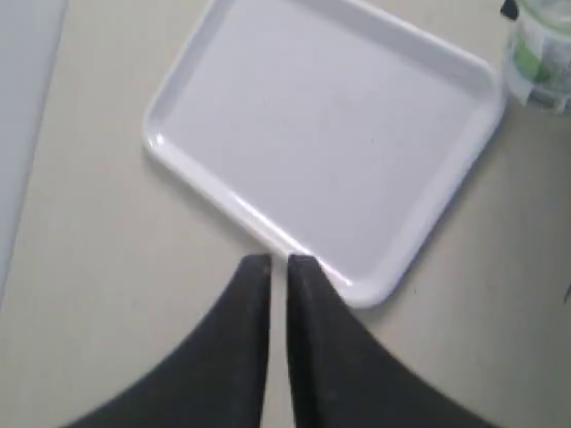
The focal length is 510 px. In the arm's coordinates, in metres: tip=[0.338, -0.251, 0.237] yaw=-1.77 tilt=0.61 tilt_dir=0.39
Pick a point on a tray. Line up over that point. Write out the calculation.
Tray: at (320, 119)
Where the gripper would land: (413, 252)
Gap right in the picture ≈ -0.069 m
Gap up in the picture ≈ 0.102 m
Picture right, in the arm's axes = (cos(yaw), sin(yaw)) = (cos(-1.77), sin(-1.77)) = (-0.198, -0.980)
Picture up, in the arm's axes = (-sin(yaw), cos(yaw)) = (0.980, -0.198)
Move = gap right × picture right + gap up × picture up = -0.069 × (-0.198, -0.980) + 0.102 × (0.980, -0.198) = (0.114, 0.047) m
Target = tip + move = (0.338, -0.251) + (0.114, 0.047) = (0.452, -0.204) m
Distance to move = √(0.114² + 0.047²) = 0.123 m
Lined up before the move (within 0.02 m)? 0.123 ≥ 0.02, so no
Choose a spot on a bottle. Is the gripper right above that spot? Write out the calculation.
Bottle: at (562, 30)
Where the gripper would land: (413, 252)
Gap right in the picture ≈ 0.083 m
Gap up in the picture ≈ 0.106 m
Picture right, in the arm's axes = (cos(yaw), sin(yaw)) = (cos(-1.77), sin(-1.77)) = (-0.198, -0.980)
Picture up, in the arm's axes = (-sin(yaw), cos(yaw)) = (0.980, -0.198)
Move = gap right × picture right + gap up × picture up = 0.083 × (-0.198, -0.980) + 0.106 × (0.980, -0.198) = (0.087, -0.102) m
Target = tip + move = (0.338, -0.251) + (0.087, -0.102) = (0.425, -0.353) m
Distance to move = √(0.087² + (-0.102)²) = 0.134 m
Lined up (within 0.02 m)? 0.134 ≥ 0.02, so no
